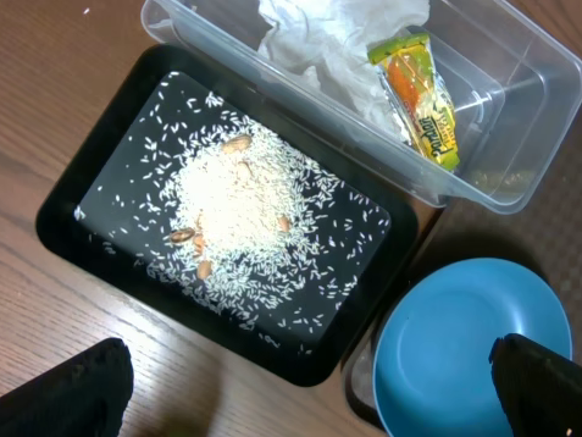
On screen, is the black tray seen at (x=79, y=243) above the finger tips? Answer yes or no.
Yes
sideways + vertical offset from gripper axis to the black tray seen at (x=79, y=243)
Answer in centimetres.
19.7 to the left / 9.6 down
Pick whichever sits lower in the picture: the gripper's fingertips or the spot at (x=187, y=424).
The spot at (x=187, y=424)
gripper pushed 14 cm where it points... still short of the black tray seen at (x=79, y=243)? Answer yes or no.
Yes
